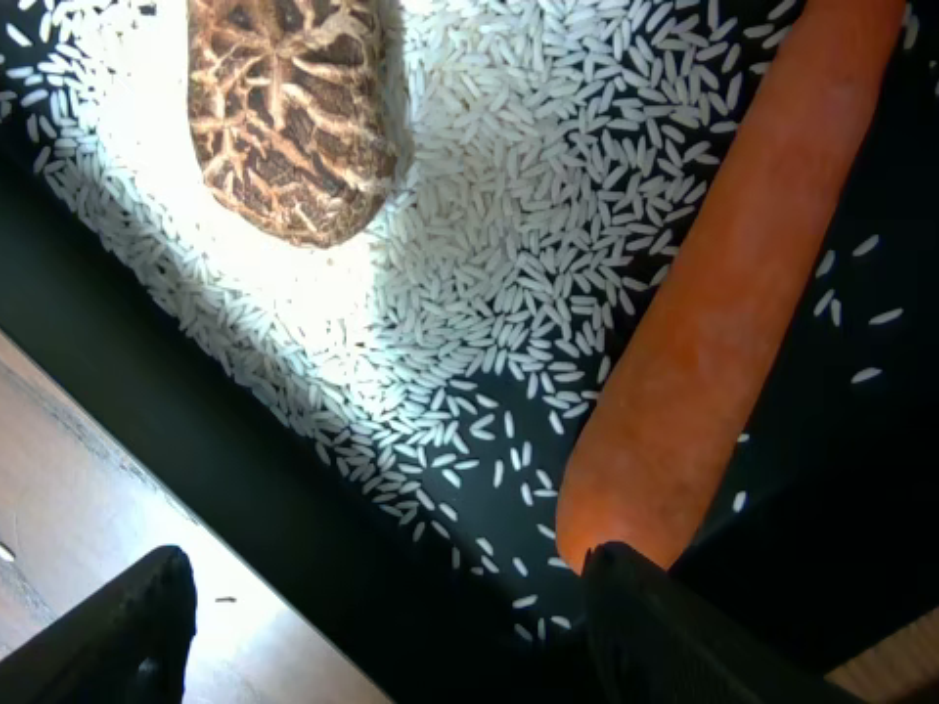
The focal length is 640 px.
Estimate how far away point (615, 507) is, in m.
0.134
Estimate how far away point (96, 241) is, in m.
0.154
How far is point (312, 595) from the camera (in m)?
0.136
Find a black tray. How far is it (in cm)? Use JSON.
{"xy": [914, 491], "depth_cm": 13.9}
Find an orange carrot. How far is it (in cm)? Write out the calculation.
Position in the image: (738, 294)
Edges: (675, 258), (793, 310)
Span in pixels = √((793 − 675)² + (310 − 258)²) = 129 px
True span ≈ 2.5 cm
Distance = focal length × true span / span in pixels = 640 × 2.5 / 129 = 12.4 cm
